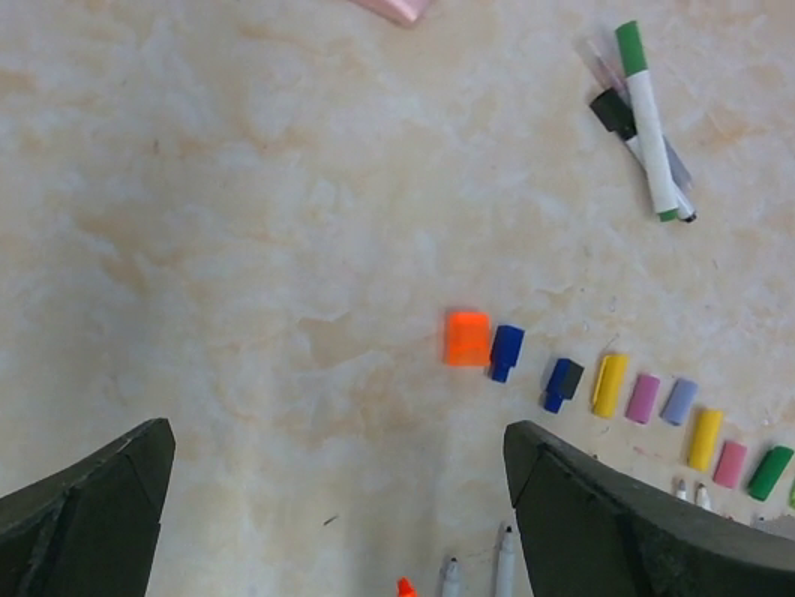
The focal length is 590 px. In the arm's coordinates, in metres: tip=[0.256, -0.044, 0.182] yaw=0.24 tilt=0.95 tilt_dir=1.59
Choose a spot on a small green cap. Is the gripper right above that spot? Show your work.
Small green cap: at (627, 33)
Spot straight below the gripper: (255, 412)
Offset right in the picture ≈ 0.222 m
Offset up in the picture ≈ 0.227 m
Picture right, in the arm's axes = (cos(yaw), sin(yaw)) = (cos(0.24), sin(0.24)) = (0.971, 0.238)
Picture up, in the arm's axes = (-sin(yaw), cos(yaw)) = (-0.238, 0.971)
Move = offset right × picture right + offset up × picture up = 0.222 × (0.971, 0.238) + 0.227 × (-0.238, 0.971) = (0.162, 0.273) m
Target = tip + move = (0.256, -0.044) + (0.162, 0.273) = (0.418, 0.229) m
Distance to move = √(0.162² + 0.273²) = 0.317 m
Lined up (within 0.02 m)? 0.317 ≥ 0.02, so no
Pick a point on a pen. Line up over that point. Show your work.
Pen: at (504, 561)
Spot straight below the gripper: (255, 412)
Offset right in the picture ≈ 0.149 m
Offset up in the picture ≈ -0.092 m
Picture right, in the arm's axes = (cos(yaw), sin(yaw)) = (cos(0.24), sin(0.24)) = (0.971, 0.238)
Picture up, in the arm's axes = (-sin(yaw), cos(yaw)) = (-0.238, 0.971)
Move = offset right × picture right + offset up × picture up = 0.149 × (0.971, 0.238) + (-0.092) × (-0.238, 0.971) = (0.167, -0.054) m
Target = tip + move = (0.256, -0.044) + (0.167, -0.054) = (0.423, -0.098) m
Distance to move = √(0.167² + (-0.054)²) = 0.176 m
Lined up before the move (within 0.02 m)? 0.176 ≥ 0.02, so no
